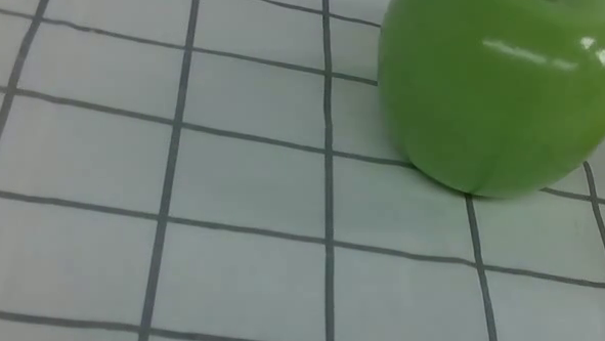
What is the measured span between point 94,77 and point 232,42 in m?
0.053

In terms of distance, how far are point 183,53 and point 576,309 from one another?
15.5cm

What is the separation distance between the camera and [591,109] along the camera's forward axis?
0.890 ft

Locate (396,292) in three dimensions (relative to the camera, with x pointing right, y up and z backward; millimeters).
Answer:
(27, -35, -264)

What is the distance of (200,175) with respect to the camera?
281 mm

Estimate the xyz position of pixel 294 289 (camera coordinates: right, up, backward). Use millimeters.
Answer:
(-2, -33, -256)

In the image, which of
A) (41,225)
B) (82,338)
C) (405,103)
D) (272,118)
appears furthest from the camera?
(272,118)

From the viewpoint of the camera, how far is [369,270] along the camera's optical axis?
267mm

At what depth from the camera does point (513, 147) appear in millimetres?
275

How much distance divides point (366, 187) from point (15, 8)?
129 millimetres

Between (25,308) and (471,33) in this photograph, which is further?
(471,33)

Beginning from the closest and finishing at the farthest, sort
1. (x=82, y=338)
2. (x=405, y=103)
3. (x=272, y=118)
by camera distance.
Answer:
(x=82, y=338) < (x=405, y=103) < (x=272, y=118)

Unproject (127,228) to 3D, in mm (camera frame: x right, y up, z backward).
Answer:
(-48, -16, -259)

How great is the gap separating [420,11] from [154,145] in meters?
0.089

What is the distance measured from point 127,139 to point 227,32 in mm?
70

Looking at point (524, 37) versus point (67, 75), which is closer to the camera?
point (524, 37)

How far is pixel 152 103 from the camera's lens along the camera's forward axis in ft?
0.981

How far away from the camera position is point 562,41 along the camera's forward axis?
0.864ft

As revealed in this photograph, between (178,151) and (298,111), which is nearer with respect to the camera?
(178,151)

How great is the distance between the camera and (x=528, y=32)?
0.860ft

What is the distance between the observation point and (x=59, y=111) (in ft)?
0.943

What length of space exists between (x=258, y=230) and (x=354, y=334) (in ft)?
0.142

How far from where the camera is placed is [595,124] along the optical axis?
0.277m
